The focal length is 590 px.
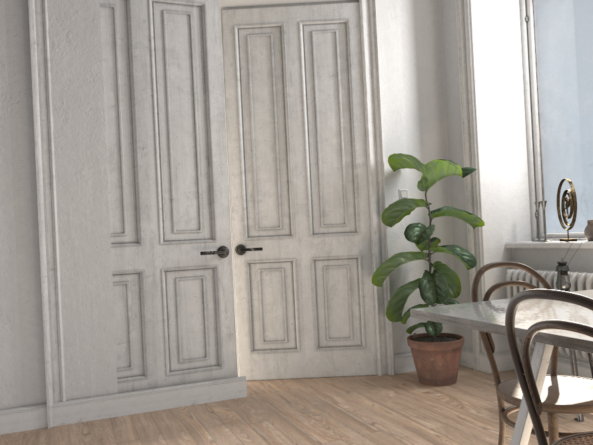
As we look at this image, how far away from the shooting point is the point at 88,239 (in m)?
3.67

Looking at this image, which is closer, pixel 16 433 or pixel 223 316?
pixel 16 433

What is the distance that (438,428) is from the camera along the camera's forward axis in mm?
3162

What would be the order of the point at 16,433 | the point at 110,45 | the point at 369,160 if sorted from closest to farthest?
the point at 16,433 < the point at 110,45 < the point at 369,160

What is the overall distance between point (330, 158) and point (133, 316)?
182 centimetres

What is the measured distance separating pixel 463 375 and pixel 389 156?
168 cm

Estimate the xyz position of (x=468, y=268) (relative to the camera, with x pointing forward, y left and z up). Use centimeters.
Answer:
(399, -116, -31)

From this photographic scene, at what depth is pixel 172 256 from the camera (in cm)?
387

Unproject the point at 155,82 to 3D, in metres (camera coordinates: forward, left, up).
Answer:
(3.90, 0.93, 0.92)

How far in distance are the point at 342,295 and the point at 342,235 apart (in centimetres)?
45

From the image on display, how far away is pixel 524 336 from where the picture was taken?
152 cm

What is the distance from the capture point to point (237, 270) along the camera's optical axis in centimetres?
444

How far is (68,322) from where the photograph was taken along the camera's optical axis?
11.8 ft

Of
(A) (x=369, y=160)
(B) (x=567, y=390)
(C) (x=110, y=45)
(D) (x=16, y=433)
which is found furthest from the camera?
(A) (x=369, y=160)

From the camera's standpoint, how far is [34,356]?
353 cm

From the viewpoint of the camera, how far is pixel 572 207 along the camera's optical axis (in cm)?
390

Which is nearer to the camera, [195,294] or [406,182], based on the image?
[195,294]

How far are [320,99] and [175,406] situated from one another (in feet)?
7.92

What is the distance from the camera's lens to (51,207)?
3.59 m

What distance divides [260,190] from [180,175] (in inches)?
28.8

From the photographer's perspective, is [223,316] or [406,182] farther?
[406,182]

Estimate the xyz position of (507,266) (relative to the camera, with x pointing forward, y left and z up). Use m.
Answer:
(2.52, -0.90, -0.19)

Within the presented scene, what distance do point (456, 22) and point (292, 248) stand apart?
2095 millimetres
